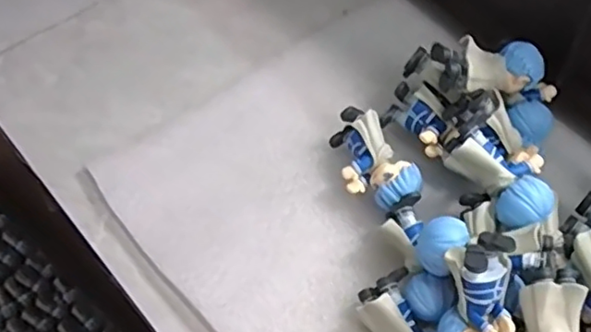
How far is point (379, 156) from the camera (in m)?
0.332
